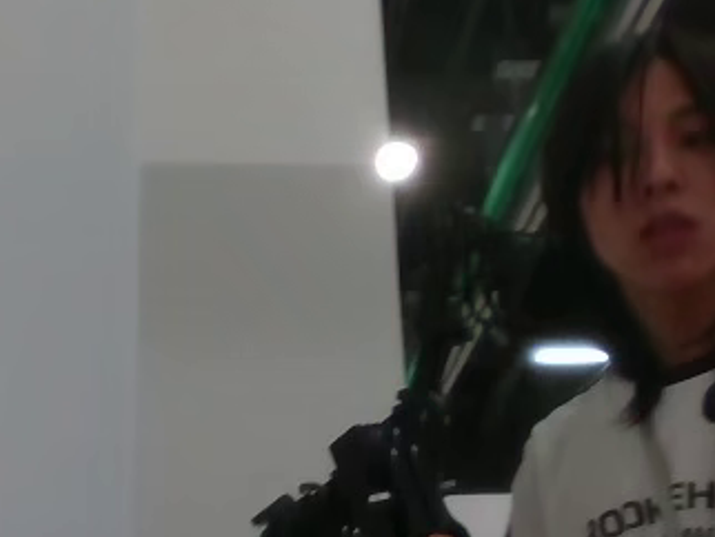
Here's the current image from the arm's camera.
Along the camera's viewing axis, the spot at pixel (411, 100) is 5.3 m out.
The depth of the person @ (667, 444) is 1.2 m.
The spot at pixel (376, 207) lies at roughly 2.1 m from the camera.
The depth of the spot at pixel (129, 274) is 1.0 m.
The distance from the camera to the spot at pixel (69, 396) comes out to 0.9 m.
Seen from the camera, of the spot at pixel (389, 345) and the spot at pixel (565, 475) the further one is the spot at pixel (389, 345).
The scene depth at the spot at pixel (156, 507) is 1.8 m.
